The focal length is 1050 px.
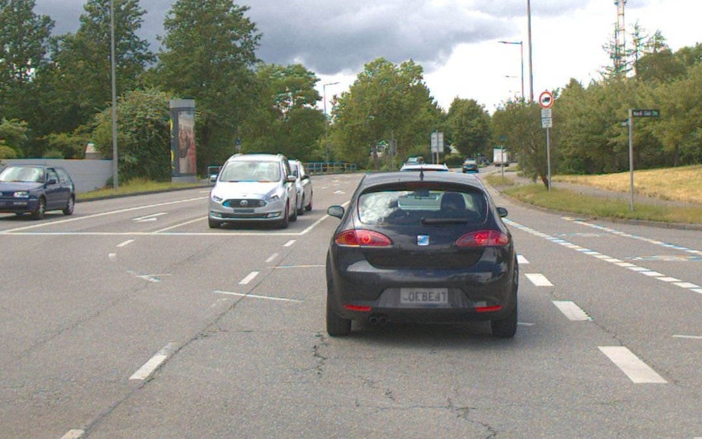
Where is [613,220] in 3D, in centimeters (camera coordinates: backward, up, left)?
(-2787, -3, -703)

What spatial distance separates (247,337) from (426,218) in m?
1.97

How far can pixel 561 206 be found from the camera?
31.6 m

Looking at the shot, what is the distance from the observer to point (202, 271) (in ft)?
51.6

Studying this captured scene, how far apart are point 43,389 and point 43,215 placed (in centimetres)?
2183

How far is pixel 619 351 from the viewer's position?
884 centimetres

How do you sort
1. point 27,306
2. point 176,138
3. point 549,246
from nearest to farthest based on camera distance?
point 27,306 → point 549,246 → point 176,138

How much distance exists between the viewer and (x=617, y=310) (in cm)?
1126

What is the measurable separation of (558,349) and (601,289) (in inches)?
177

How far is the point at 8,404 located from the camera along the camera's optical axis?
7.15 m

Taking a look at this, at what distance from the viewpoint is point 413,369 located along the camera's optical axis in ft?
26.7

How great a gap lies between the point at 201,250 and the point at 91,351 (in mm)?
10258

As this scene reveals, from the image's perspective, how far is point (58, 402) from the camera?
7.13m

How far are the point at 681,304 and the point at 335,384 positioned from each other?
5496mm

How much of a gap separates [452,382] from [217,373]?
175cm

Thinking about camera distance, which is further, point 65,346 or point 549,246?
point 549,246

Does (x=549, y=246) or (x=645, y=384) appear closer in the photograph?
(x=645, y=384)

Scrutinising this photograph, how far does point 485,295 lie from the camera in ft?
28.1

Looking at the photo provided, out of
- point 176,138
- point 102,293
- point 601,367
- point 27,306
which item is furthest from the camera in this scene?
point 176,138

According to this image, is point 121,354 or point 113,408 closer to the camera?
point 113,408

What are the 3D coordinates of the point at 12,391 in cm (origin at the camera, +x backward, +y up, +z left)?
(-744, -113, 234)

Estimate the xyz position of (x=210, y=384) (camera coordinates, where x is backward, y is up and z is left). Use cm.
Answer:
(-759, -111, 100)

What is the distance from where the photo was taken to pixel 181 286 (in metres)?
13.7
